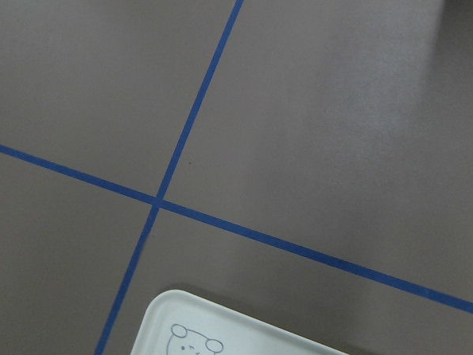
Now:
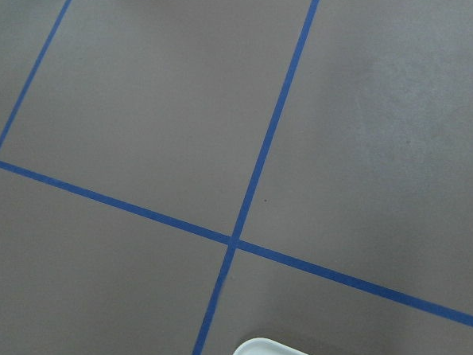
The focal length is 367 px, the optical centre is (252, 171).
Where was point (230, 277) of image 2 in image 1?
[152, 234]
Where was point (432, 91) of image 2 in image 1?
[350, 66]
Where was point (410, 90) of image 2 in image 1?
[330, 64]
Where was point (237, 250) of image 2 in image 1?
[160, 209]
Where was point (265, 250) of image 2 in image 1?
[187, 209]
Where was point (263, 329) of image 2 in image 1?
[182, 282]
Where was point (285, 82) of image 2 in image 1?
[217, 52]
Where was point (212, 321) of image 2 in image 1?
[133, 276]
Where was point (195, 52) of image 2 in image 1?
[132, 19]
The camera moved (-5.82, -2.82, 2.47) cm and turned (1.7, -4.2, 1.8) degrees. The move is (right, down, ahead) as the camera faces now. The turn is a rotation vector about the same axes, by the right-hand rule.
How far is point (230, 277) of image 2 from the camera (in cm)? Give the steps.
Match in image 1: (152, 234)
Lens distortion: small
Without the rotation = (152, 234) rotated by (-1.7, 4.2, -1.8) degrees = (182, 247)
Shift in x = 182 - 230 = -48 px
Pixels from centre = 182 - 252 = -70 px
Depth = (focal length · move right - pixels from centre · move ahead) / shift = (367 · (-5.82) - (-70) · 2.47) / (-48) = (-2135.94 - (-172.9)) / (-48) = -1963.04 / (-48) = 40.9 cm
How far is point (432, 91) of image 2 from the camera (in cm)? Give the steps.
Match in image 1: (350, 66)
Lens distortion: small
Without the rotation = (350, 66) rotated by (-1.7, 4.2, -1.8) degrees = (375, 72)
Shift in x = 375 - 432 = -57 px
Pixels from centre = 375 - 252 = 123 px
Depth = (focal length · move right - pixels from centre · move ahead) / shift = (367 · (-5.82) - 123 · 2.47) / (-57) = (-2135.94 - 303.81) / (-57) = -2439.75 / (-57) = 42.8 cm
